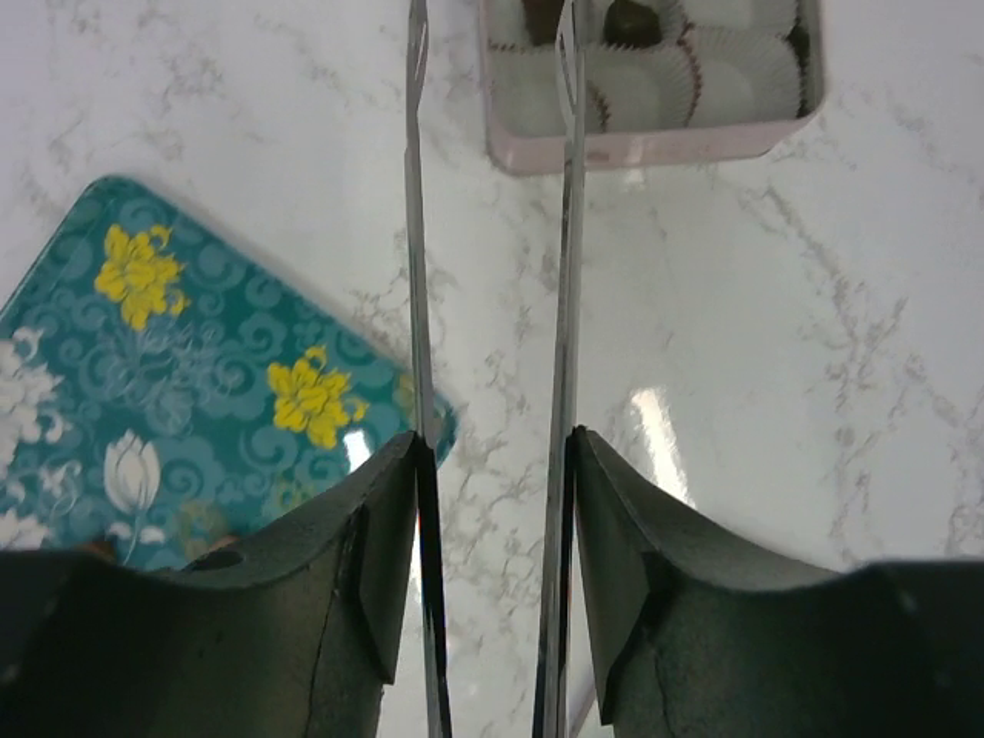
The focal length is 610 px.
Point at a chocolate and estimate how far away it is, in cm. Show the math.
Position in the image: (631, 22)
Edge pixels: (605, 23), (660, 23)
Span in pixels = 660 − 605 = 55 px
Real span ≈ 3.2 cm
Distance = focal length × real span ÷ span in pixels = 610 × 3.2 ÷ 55 = 35.5 cm
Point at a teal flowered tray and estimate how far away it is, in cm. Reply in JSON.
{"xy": [186, 400], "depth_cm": 36.8}
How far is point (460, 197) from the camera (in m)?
0.371
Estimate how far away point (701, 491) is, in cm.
38.0
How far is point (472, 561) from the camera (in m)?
0.379
